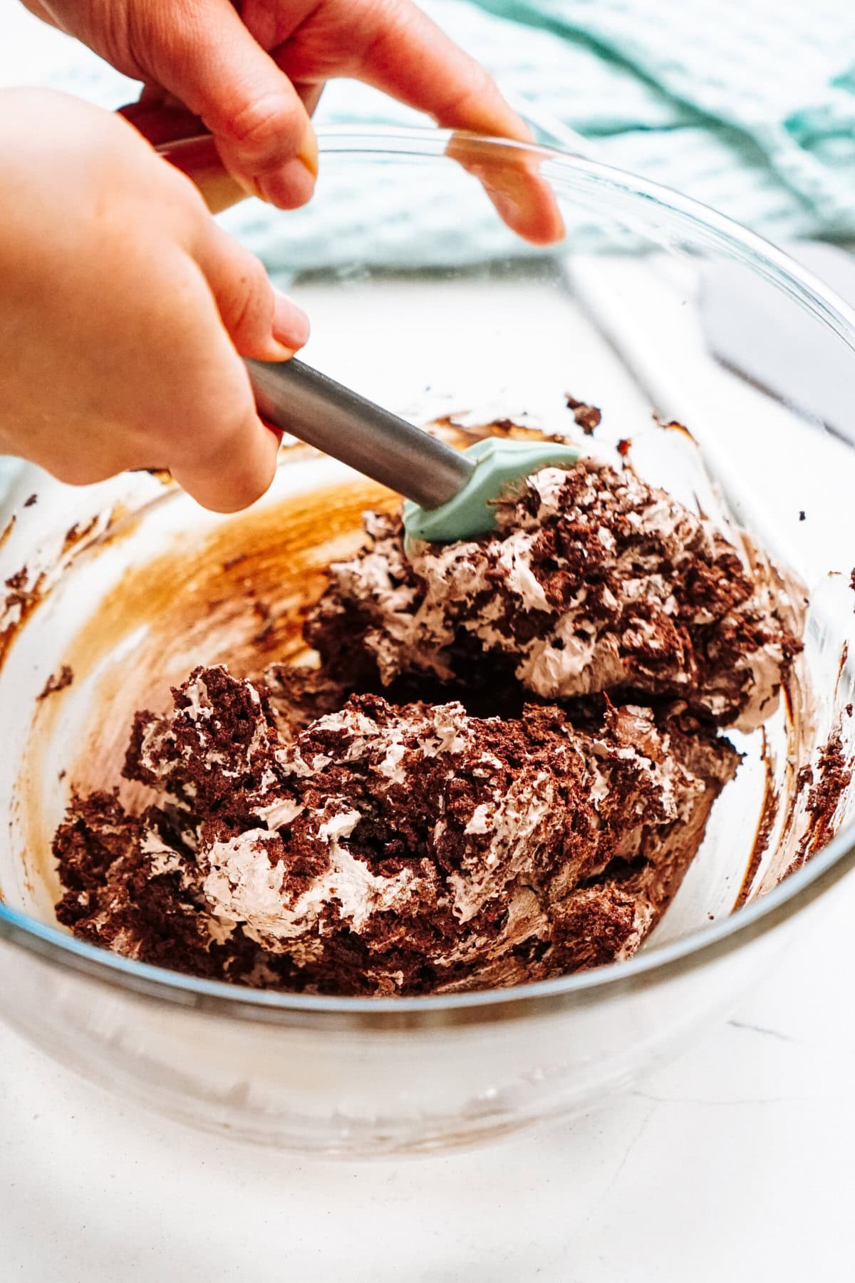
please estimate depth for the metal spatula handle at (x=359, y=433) Roughly 416 mm from the viewpoint.
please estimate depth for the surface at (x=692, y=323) Roughly 493 mm from the viewpoint.
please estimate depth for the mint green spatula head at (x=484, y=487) Roughly 431 mm from the viewpoint.
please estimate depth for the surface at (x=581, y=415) Roughly 499 mm from the viewpoint.
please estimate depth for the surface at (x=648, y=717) Roughly 412 mm from the viewpoint.
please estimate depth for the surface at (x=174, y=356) Roughly 340 mm from the viewpoint.
